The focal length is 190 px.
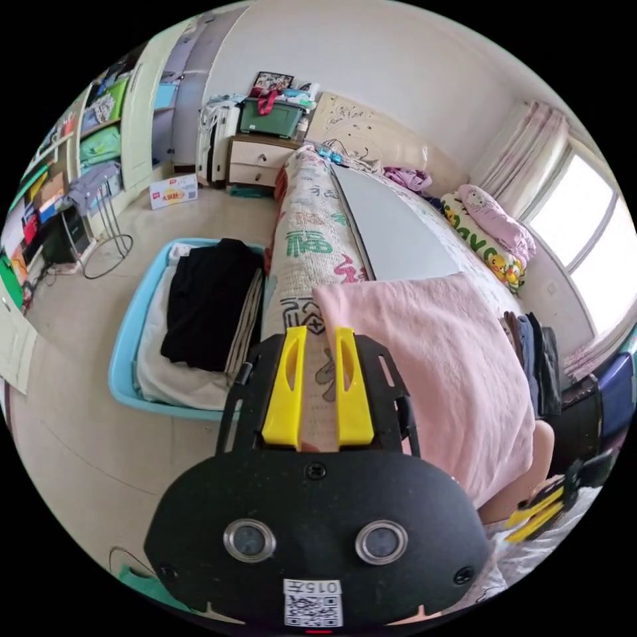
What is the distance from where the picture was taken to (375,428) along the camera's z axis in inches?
2.48

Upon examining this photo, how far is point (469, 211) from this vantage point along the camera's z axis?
1.253m

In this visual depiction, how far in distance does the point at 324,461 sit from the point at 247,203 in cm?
181.5

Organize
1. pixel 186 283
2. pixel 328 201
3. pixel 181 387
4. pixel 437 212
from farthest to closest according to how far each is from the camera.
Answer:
pixel 437 212, pixel 328 201, pixel 186 283, pixel 181 387

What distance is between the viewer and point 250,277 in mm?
576

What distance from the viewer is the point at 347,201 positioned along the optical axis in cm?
61.1

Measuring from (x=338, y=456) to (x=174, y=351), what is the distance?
19.41 inches

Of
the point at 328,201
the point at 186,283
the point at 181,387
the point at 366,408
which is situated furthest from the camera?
the point at 328,201

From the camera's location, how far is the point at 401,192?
4.219 feet

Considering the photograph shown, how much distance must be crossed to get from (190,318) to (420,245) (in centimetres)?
79.2

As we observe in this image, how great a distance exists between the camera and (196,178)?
1.039 m

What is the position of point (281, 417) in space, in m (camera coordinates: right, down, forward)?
(-0.016, 0.037, 0.068)

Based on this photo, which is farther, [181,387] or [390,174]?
[390,174]

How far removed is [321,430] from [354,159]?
6.305 ft

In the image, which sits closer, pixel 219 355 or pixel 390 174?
pixel 219 355

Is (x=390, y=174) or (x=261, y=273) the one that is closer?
(x=261, y=273)

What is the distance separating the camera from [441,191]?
1671 millimetres

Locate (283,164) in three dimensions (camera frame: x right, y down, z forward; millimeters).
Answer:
(-330, -1330, 1189)

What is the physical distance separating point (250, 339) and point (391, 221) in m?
0.664

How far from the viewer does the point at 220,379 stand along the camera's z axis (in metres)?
0.432

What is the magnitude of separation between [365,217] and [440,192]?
6.960 feet

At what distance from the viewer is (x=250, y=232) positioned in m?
1.161

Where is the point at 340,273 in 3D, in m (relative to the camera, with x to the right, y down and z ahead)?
(0.036, -0.101, 0.365)
